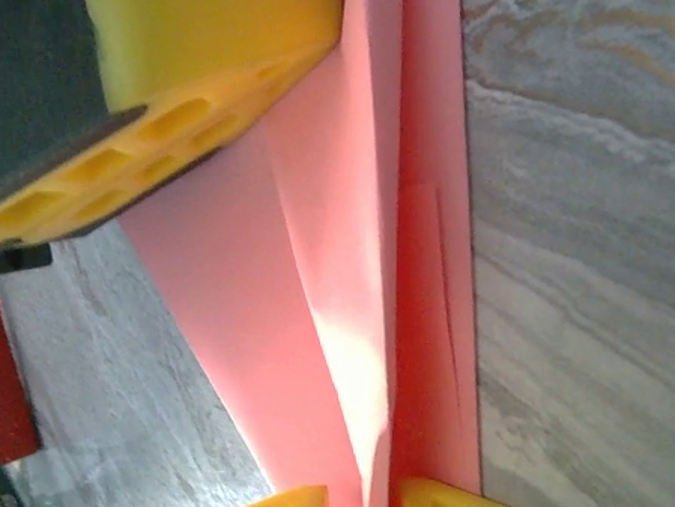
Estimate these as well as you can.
Prompt: distance the spot at pixel (155, 208) and the spot at pixel (50, 325)
1. 131 mm
2. 44 mm
3. 63 mm
4. 91 mm
Response: 1

Prompt: Can you see whether the spot at pixel (93, 409) or the spot at pixel (260, 415) is farther from the camera?
1. the spot at pixel (93, 409)
2. the spot at pixel (260, 415)
Response: 1

Prompt: Depth to the spot at pixel (50, 325), please.
1. 245 mm
2. 467 mm
Response: 1

Prompt: How much more depth does the spot at pixel (319, 283) have than the spot at pixel (96, 83)?
1. 114 mm
2. 77 mm
3. 53 mm
4. 36 mm
Response: 4

